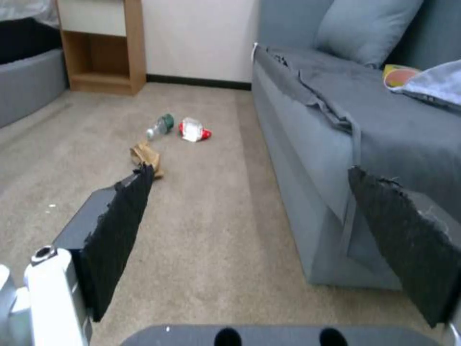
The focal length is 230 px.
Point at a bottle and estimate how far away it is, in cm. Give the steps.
Location: (165, 123)
Opposite edges: (148, 140), (172, 117)
Span in pixels = sqrt((172 - 148)^2 + (140 - 117)^2) = 33 px
Physical span ≈ 15.0 cm
Depth = focal length * physical span / span in pixels = 230 * 15.0 / 33 = 104.5 cm
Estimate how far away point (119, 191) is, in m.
0.080
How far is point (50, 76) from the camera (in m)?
1.303
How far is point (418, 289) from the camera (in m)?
0.083
